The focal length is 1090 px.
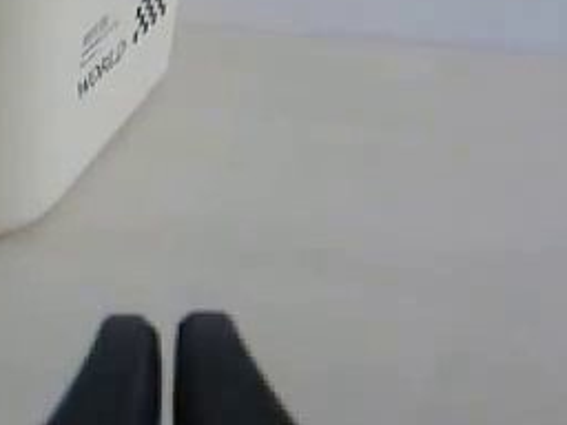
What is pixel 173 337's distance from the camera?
11.0cm

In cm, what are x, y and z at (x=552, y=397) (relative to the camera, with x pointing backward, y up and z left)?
(-44.3, -7.0, -10.2)

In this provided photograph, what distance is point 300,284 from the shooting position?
18.90 inches

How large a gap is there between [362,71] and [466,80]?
62 millimetres

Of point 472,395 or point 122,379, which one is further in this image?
point 472,395

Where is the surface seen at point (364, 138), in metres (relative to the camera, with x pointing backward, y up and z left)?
(-0.591, 0.040, -0.043)

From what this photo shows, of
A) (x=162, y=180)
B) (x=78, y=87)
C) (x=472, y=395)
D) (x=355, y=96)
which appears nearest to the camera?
(x=472, y=395)

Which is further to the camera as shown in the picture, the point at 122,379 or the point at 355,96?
the point at 355,96

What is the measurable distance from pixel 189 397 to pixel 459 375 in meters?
0.36

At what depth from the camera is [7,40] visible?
0.41 m

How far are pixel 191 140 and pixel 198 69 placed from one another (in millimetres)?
83

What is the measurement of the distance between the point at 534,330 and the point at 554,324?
0.01m

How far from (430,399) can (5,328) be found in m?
0.17

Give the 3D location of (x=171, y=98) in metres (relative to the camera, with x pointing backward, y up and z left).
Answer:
(-0.603, 0.063, 0.062)

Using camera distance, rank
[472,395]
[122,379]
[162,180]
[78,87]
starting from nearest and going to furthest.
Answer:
1. [122,379]
2. [472,395]
3. [78,87]
4. [162,180]

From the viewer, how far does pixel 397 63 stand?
672 mm

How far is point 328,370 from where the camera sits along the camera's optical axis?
0.44m

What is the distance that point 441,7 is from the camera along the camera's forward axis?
0.68 metres

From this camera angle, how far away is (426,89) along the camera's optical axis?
648 millimetres

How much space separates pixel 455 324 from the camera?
1.544 feet

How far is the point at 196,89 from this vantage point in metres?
0.62

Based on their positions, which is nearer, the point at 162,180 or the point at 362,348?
the point at 362,348
